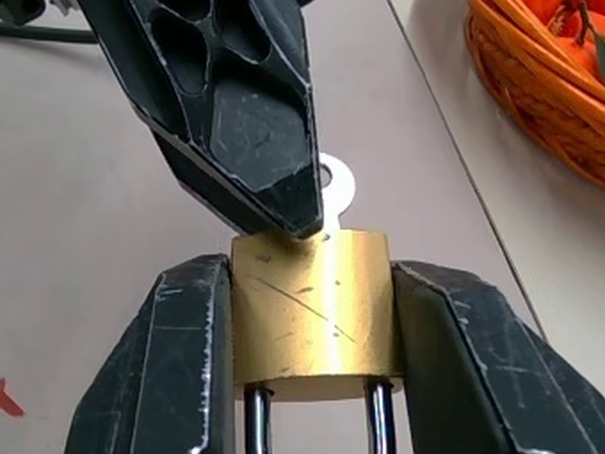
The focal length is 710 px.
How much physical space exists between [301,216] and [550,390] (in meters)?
0.038

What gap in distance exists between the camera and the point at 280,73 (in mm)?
91

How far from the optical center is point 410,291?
0.325 feet

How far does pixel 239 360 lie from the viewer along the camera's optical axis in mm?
98

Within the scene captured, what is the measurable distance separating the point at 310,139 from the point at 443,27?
336 mm

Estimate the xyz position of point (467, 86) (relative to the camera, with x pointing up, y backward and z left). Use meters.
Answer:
(0.074, -0.380, -0.086)

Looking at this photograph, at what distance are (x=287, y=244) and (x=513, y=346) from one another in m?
0.037

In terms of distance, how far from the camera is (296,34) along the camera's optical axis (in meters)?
0.093

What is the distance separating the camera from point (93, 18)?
94 mm

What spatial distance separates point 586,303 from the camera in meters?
0.321

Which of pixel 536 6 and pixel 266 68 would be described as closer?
pixel 266 68

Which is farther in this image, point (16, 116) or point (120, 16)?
point (16, 116)

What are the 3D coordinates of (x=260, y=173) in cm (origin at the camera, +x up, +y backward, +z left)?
(0.7, -9.2, 0.5)

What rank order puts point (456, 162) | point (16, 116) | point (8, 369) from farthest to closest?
point (456, 162), point (16, 116), point (8, 369)

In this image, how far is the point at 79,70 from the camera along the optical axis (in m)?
0.279

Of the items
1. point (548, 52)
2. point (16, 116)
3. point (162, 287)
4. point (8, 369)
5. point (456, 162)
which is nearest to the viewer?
point (162, 287)

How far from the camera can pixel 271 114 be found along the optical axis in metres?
0.094

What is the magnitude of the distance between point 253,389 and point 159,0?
2.09 inches

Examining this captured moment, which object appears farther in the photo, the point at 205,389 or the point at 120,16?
the point at 120,16

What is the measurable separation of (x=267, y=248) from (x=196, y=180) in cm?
1.4

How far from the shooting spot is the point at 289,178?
0.093 metres

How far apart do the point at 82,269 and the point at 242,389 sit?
14.5 centimetres

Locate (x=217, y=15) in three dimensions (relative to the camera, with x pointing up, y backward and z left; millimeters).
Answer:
(27, -91, 11)
